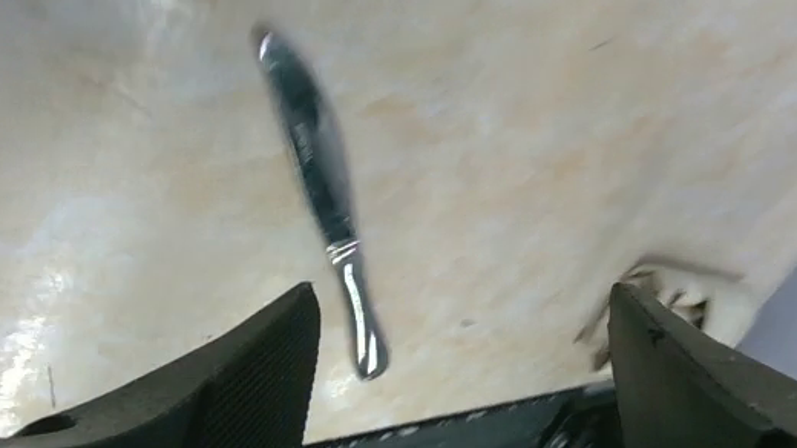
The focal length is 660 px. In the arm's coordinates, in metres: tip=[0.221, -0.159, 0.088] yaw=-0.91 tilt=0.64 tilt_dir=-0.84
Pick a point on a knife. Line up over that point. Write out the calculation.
Knife: at (302, 106)
Spot straight below the gripper: (296, 112)
Error right in the picture ≈ 0.002 m
Error up in the picture ≈ 0.001 m
Picture right, in the arm's axes = (cos(yaw), sin(yaw)) = (cos(-0.91), sin(-0.91)) = (0.614, -0.790)
Picture up, in the arm's axes = (-sin(yaw), cos(yaw)) = (0.790, 0.614)
Move = error right * picture right + error up * picture up = 0.002 * (0.614, -0.790) + 0.001 * (0.790, 0.614) = (0.002, -0.001) m
New position = tip + move = (0.221, -0.159) + (0.002, -0.001) = (0.223, -0.160) m
Length of the move = sqrt(0.002^2 + (-0.001)^2) = 0.002 m
Lined up before moving (within 0.02 m)? 0.002 < 0.02, so yes
